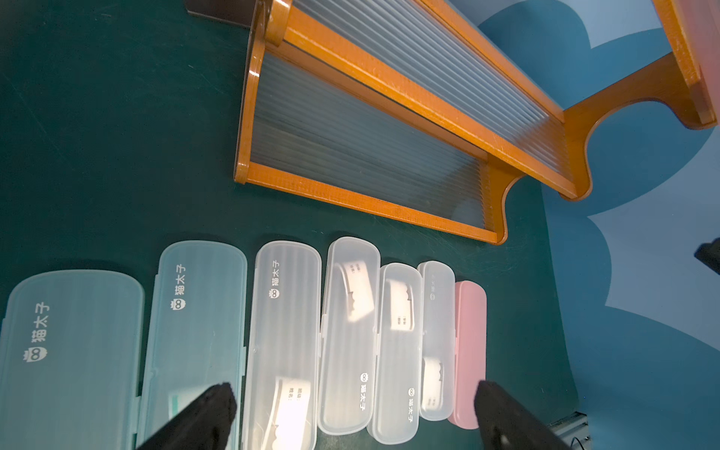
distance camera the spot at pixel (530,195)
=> 0.637 m or so.
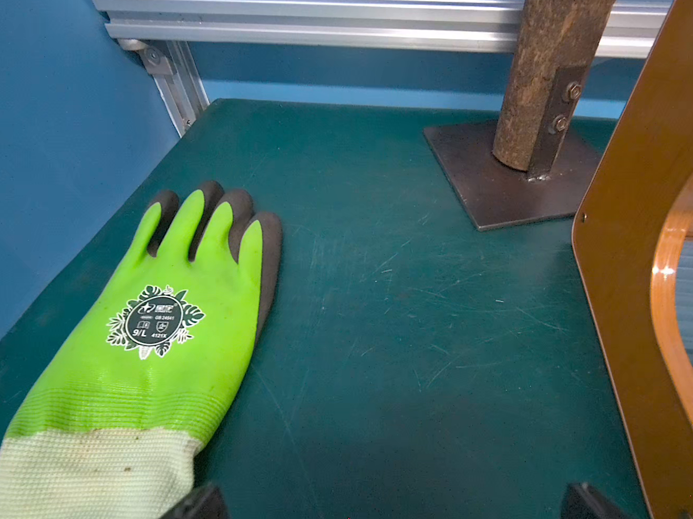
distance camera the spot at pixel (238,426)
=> 0.170 m or so.
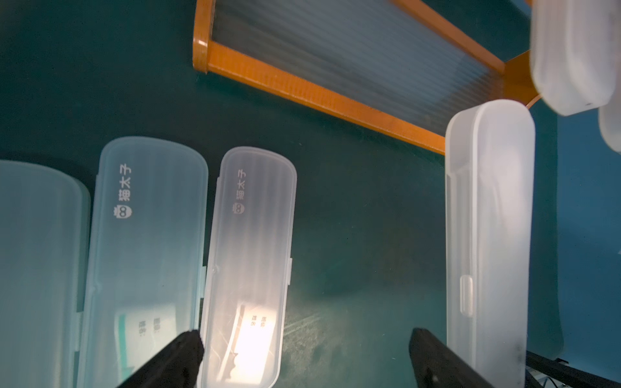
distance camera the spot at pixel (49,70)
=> 0.157 m or so.
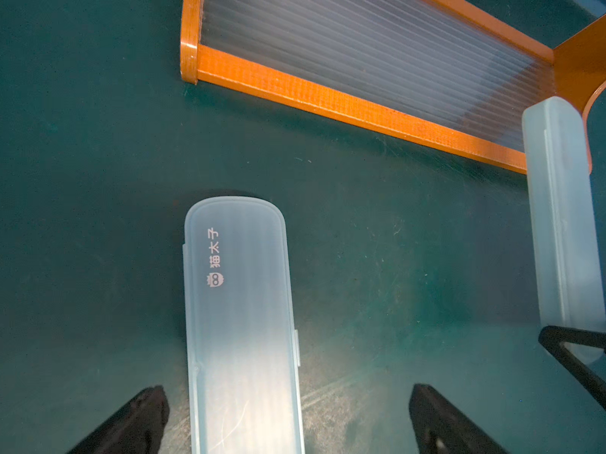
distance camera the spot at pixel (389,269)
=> 0.241 m or so.
